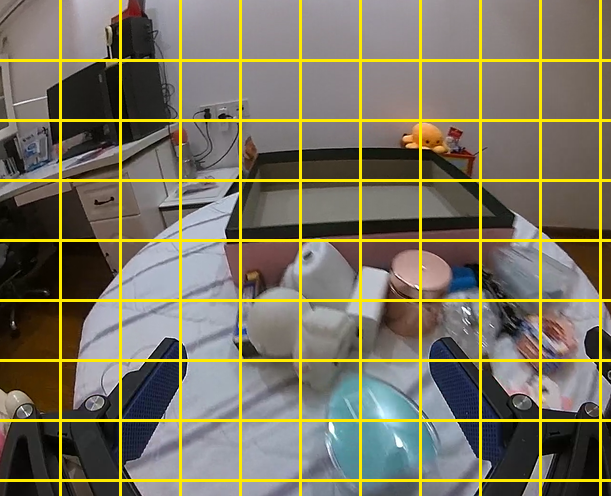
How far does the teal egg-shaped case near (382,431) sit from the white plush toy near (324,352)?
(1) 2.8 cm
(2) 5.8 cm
2
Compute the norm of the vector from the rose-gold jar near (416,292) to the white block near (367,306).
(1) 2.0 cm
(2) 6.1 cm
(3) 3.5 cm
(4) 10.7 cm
3
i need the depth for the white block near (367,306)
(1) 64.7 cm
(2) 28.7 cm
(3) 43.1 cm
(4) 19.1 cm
4
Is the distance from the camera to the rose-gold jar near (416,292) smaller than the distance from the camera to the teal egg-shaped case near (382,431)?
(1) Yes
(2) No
2
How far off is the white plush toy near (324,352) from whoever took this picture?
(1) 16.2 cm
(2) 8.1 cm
1
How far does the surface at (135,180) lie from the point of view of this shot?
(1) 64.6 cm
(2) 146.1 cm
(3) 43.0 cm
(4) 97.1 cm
4
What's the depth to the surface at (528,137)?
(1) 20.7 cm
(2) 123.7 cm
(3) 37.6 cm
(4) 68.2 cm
2
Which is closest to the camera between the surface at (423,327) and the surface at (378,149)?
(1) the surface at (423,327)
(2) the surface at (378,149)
1
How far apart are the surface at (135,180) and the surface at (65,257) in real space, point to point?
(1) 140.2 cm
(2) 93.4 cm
1
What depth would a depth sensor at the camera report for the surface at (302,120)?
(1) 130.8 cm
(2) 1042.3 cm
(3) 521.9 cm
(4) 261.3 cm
1
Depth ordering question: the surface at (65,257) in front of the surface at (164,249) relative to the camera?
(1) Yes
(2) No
2
